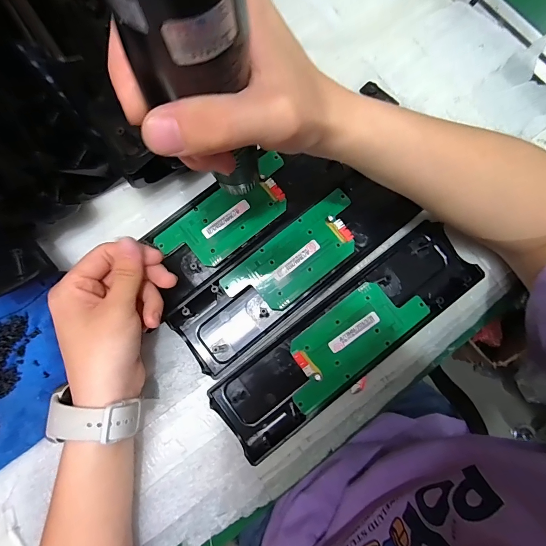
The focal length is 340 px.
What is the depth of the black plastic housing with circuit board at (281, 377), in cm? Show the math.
Edge pixels: (229, 428), (452, 243)
True size ≈ 24.5 cm
Apparent size = sqrt((452 - 229)^2 + (428 - 243)^2) = 290 px
Depth = focal length * true size / apparent size = 340 * 24.5 / 290 = 28.7 cm
